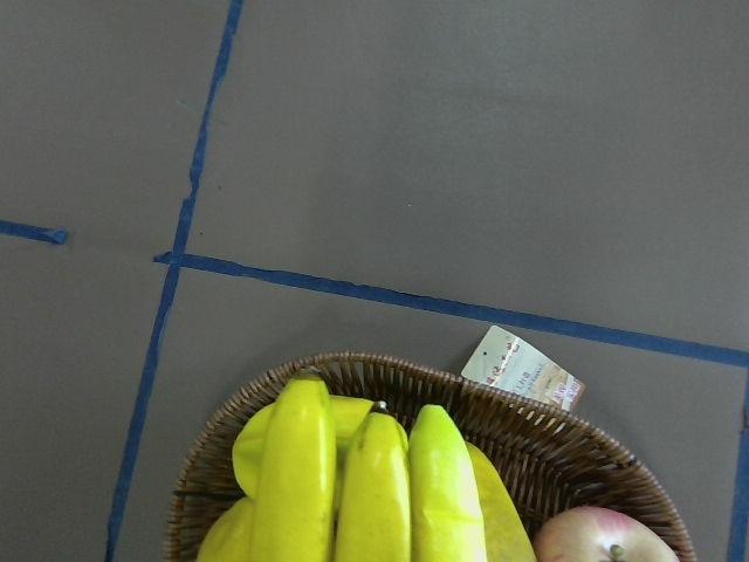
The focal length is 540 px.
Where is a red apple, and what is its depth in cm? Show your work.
Position in the image: (586, 533)
Edge pixels: (536, 533), (655, 533)
Apparent span = 655 - 536 = 119 px
Physical span ≈ 6.5 cm
Distance from the camera = focal length * physical span / apparent span = 540 * 6.5 / 119 = 29.5 cm
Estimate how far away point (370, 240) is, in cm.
38.5
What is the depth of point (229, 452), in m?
0.348
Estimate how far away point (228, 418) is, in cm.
33.9
